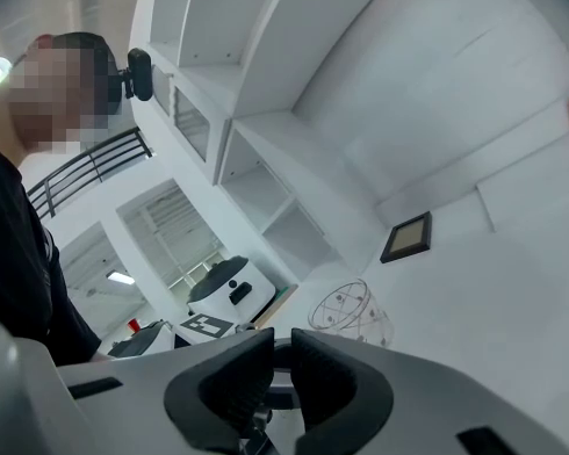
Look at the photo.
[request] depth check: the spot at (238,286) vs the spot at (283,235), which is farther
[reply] spot at (238,286)
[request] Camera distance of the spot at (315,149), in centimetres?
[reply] 50.0
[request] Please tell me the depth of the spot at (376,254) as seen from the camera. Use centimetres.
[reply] 43.2
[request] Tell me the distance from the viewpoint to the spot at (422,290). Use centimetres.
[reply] 22.3
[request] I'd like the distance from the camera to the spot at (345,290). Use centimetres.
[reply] 25.0
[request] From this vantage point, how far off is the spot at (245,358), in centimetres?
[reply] 7.3
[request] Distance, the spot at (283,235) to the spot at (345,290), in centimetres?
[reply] 43.2
